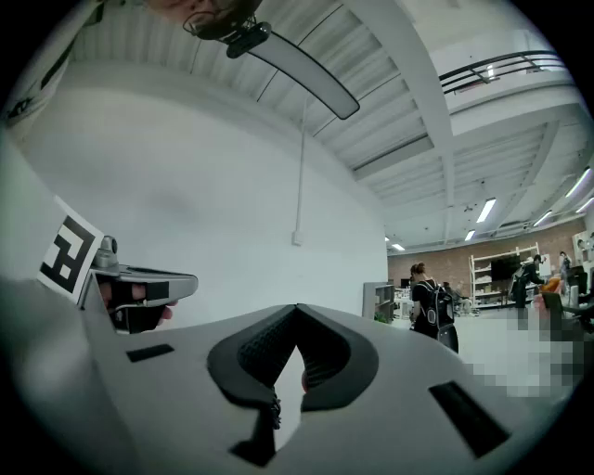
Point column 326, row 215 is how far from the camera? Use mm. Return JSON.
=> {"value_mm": 1280}
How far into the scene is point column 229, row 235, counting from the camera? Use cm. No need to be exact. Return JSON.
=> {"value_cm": 72}
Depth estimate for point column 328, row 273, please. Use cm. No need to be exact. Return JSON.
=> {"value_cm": 116}
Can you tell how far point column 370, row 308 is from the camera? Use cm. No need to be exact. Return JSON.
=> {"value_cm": 137}
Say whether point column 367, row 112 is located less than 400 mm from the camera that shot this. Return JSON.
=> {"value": false}
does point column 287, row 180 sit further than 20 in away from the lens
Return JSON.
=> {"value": true}
